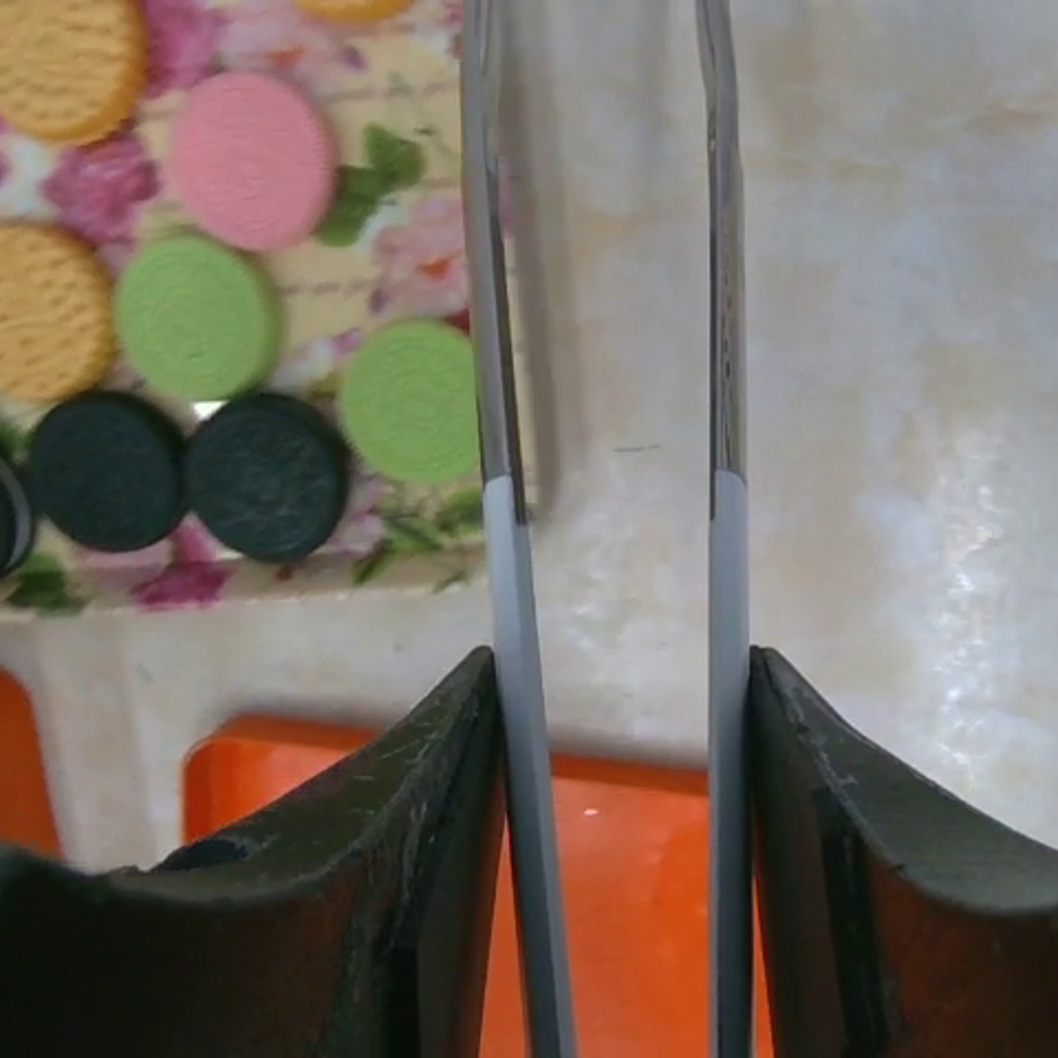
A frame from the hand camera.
Would rotating the camera to the right push the orange cookie at (29, 285) further from the centre of view? yes
In the camera's view, which way would the black cookie at (270, 461) need to slide to line up with the orange cookie at (29, 285): right or left? left
A curtain is lowered over the photo from its top edge. Which of the black cookie at (270, 461) or the orange cookie at (29, 285) gets covered first? the orange cookie
